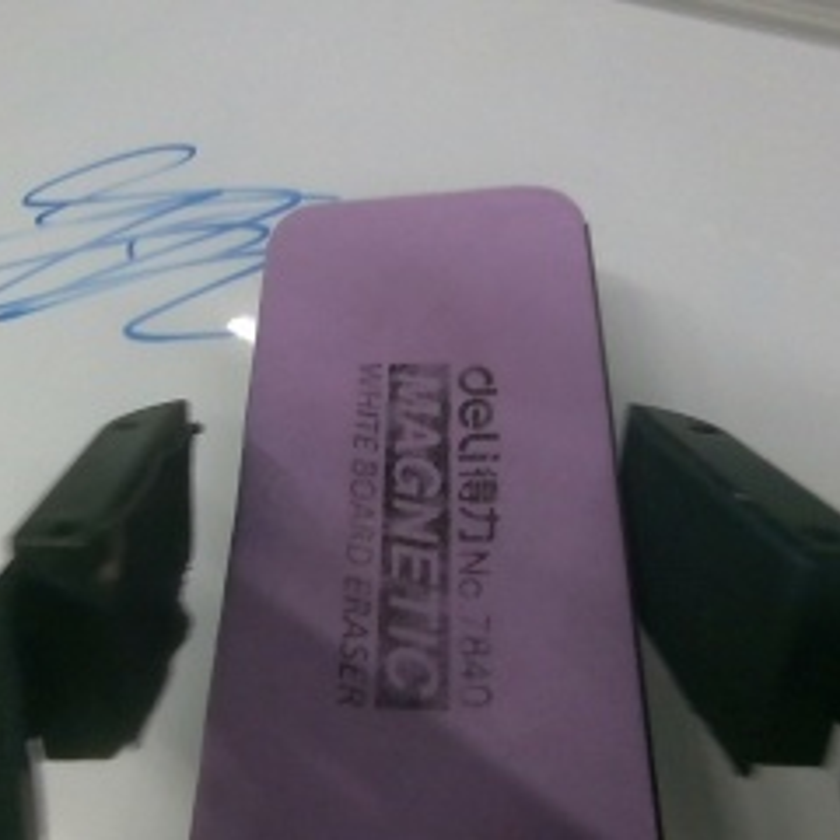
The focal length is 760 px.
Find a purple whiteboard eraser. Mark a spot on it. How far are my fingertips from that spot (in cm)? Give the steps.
Where the fingertips would meet: at (388, 463), depth ≈ 11.2 cm
Purple whiteboard eraser: at (425, 712), depth ≈ 7.7 cm
Forward = object depth - fingertip depth = 7.7 - 11.2 = -3.5 cm
Right of the fingertips ≈ 0.1 cm
Down from the fingertips ≈ 2.3 cm
Distance = sqrt(forward^2 + right^2 + down^2) = sqrt((-3.5)^2 + 0.1^2 + 2.3^2) = 4.2 cm
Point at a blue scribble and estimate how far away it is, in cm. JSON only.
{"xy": [113, 236], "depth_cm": 17.0}
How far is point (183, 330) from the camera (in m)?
0.154
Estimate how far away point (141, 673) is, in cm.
7.6
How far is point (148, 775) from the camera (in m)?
0.116
